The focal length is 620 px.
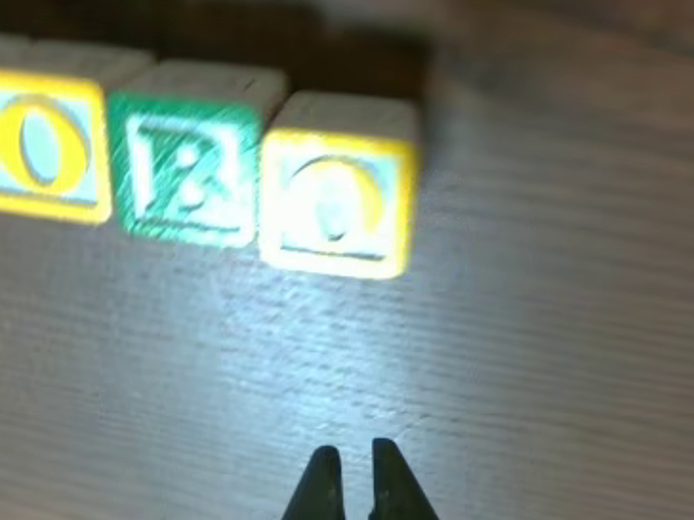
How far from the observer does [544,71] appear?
5.33 inches

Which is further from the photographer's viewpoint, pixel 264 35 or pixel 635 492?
pixel 635 492

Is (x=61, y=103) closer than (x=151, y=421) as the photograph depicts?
Yes

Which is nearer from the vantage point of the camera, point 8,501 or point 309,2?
point 309,2

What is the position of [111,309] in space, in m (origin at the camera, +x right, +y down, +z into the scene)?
(-0.068, 0.014, 0.178)

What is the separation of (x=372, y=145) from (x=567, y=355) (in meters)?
0.090

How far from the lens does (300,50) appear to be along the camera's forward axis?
138 millimetres

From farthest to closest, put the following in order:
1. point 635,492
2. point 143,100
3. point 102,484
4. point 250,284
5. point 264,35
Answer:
point 102,484, point 635,492, point 250,284, point 264,35, point 143,100

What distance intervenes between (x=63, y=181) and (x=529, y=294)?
11.4 centimetres

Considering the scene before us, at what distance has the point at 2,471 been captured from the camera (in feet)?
0.712

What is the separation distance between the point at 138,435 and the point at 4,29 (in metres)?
0.126

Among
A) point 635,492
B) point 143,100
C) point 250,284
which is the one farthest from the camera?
point 635,492

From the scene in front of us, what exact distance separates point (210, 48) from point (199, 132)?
33 millimetres

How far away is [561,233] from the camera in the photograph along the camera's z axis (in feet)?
0.502

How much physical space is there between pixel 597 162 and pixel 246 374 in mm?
112

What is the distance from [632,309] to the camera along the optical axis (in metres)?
0.161

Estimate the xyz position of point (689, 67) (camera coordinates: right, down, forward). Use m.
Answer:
(0.073, -0.041, 0.132)

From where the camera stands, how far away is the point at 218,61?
14.1 cm

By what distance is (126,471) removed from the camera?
21.0 cm

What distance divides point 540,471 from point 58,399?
15.5 cm

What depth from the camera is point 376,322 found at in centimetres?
17.1

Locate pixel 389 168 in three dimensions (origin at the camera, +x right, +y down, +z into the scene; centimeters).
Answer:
(0.8, -1.7, 11.8)

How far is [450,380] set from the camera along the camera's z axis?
0.177 m
